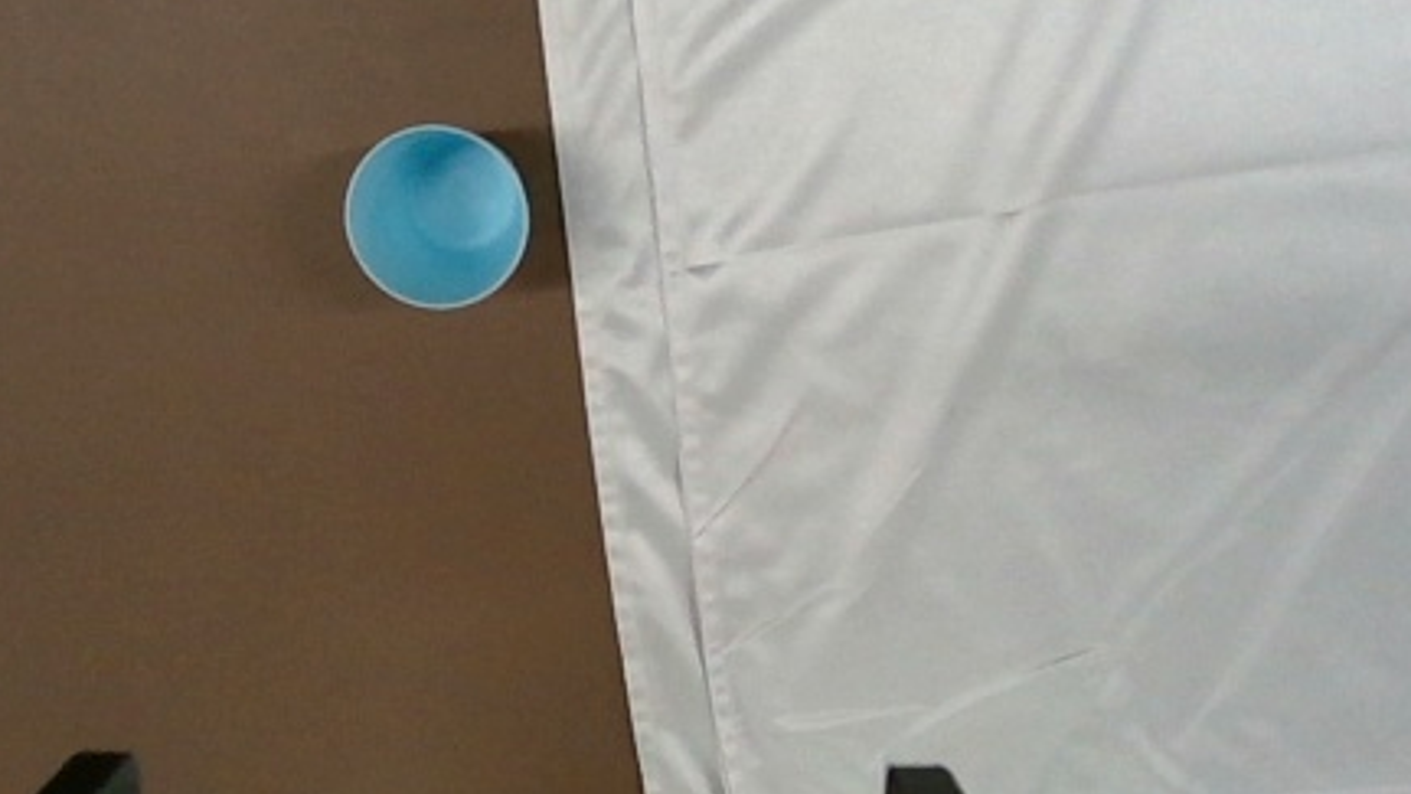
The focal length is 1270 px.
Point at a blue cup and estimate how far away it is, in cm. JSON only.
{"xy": [436, 200], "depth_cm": 60.5}
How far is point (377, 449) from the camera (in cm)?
63.6
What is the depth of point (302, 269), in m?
0.616
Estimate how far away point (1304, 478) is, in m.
0.620
